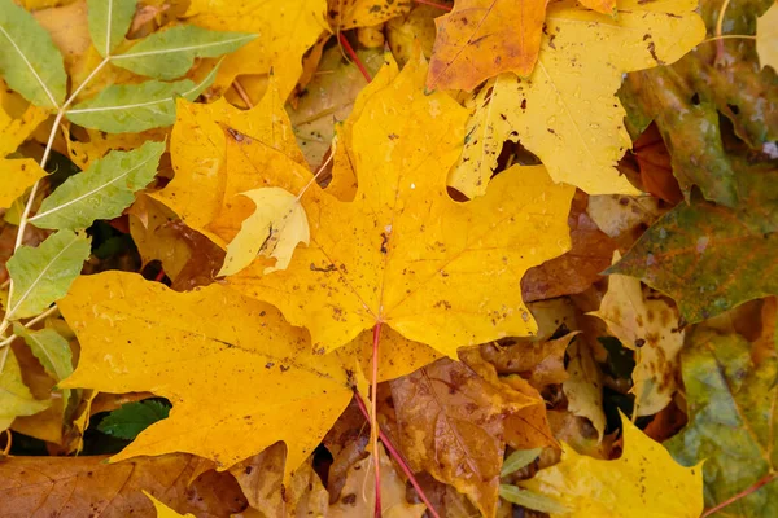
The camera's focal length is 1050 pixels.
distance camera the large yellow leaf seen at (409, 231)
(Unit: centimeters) approx. 39.3 cm
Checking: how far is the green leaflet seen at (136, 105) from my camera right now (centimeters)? approx. 41.7 cm
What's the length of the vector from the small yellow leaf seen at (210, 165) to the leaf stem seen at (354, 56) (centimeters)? approx. 8.5 cm
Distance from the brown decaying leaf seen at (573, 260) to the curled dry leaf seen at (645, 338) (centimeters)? approx. 4.3 cm
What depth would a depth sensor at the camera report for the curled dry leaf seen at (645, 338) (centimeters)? approx. 43.2 cm
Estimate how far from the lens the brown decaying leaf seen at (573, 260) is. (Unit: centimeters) approx. 43.5 cm
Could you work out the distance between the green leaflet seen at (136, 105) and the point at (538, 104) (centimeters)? approx. 15.8 cm
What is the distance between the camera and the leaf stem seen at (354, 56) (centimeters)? approx. 44.1 cm
